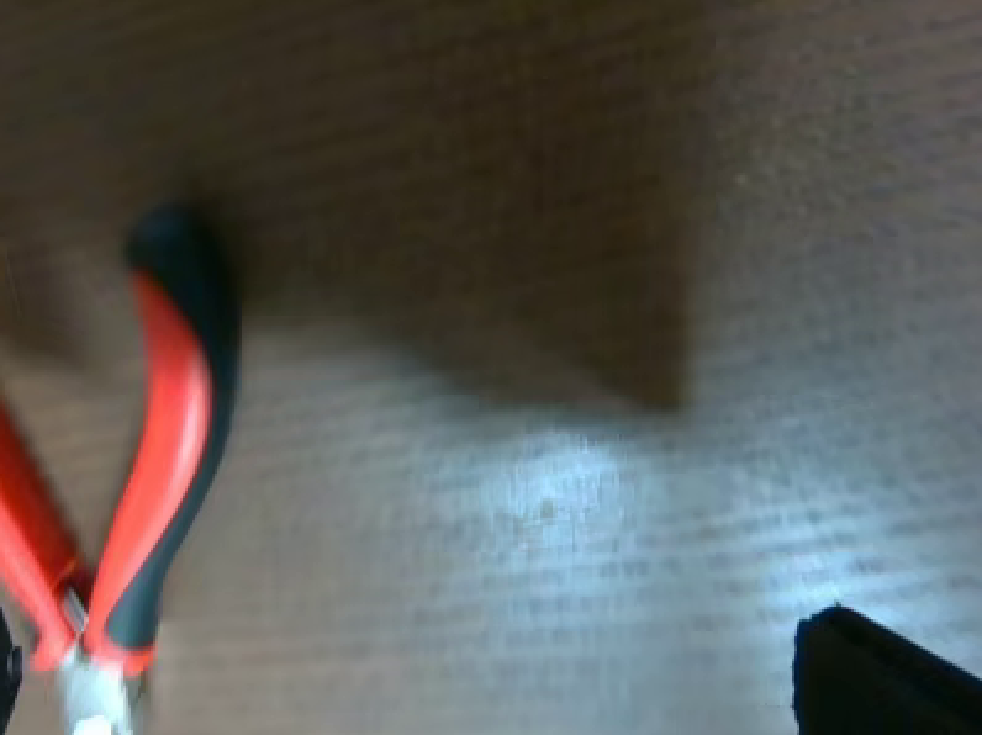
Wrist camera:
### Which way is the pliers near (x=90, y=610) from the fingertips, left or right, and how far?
0.055 m to the left.

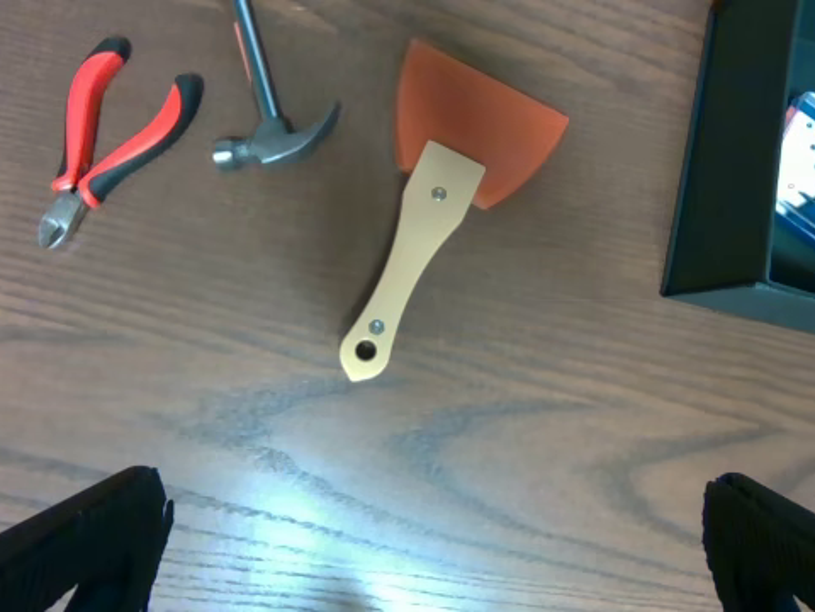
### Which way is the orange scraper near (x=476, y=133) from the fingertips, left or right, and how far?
0.021 m to the right.

